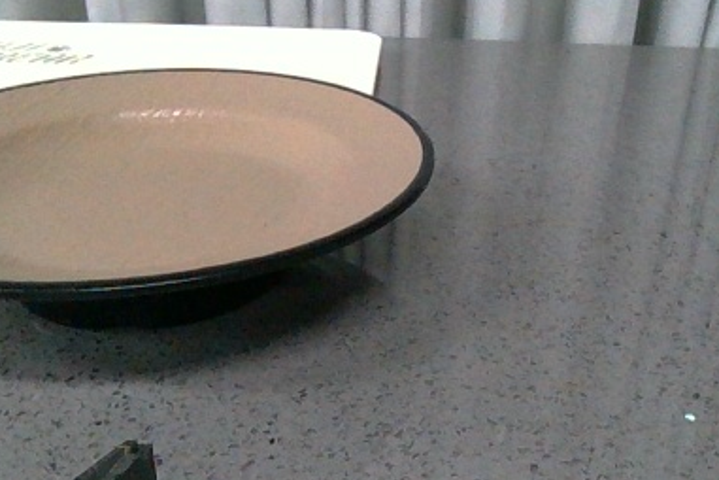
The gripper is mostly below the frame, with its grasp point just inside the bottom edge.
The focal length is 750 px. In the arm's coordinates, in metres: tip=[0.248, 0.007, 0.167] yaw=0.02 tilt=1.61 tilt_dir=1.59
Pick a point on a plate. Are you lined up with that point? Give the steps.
Plate: pixel (150, 182)
Where the gripper would land if it went straight down: below the image
Offset right in the image ≈ -0.112 m
Offset up in the image ≈ 0.235 m
Image right, in the arm's axes = (cos(yaw), sin(yaw)) = (cos(0.02), sin(0.02)) = (1.000, 0.020)
Image up, in the arm's axes = (-sin(yaw), cos(yaw)) = (-0.020, 1.000)
Move = offset right · image right + offset up · image up = -0.112 · (1.000, 0.020) + 0.235 · (-0.020, 1.000) = (-0.117, 0.233) m
New position = tip + move = (0.248, 0.007) + (-0.117, 0.233) = (0.131, 0.240) m
Length of the move = √((-0.117)² + 0.233²) = 0.261 m
Lined up (within 0.02 m)? 0.261 ≥ 0.02, so no
